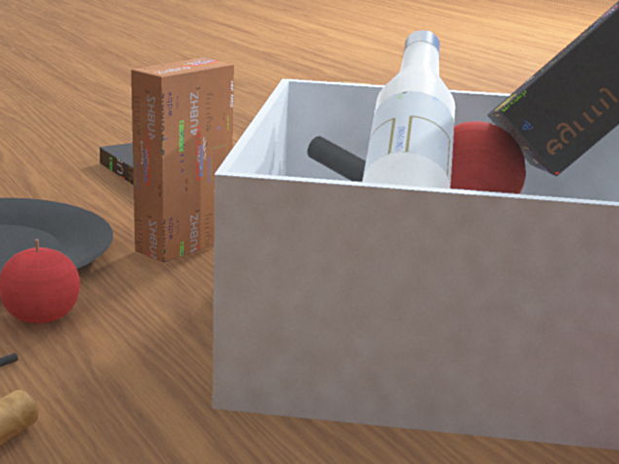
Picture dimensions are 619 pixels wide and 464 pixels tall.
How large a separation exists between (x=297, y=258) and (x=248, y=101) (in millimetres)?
940

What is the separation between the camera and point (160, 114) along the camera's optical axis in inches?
33.89

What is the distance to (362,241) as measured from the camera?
61.6 cm

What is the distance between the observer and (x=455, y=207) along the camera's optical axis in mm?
601

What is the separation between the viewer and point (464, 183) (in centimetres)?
72.7

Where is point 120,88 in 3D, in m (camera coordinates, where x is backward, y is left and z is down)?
(-1.585, 0.309, -0.235)

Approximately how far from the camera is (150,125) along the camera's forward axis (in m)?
0.87

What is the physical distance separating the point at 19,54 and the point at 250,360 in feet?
4.36

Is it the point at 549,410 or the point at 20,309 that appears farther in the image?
the point at 20,309

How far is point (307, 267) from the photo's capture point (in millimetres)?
627

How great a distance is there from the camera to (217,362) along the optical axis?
2.162 feet

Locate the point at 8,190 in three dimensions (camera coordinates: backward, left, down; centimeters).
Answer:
(-108.3, 33.7, -4.6)

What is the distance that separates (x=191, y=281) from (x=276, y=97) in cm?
18.4

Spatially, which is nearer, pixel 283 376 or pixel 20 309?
pixel 283 376

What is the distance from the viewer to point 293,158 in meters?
0.91

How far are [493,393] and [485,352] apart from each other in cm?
3.1
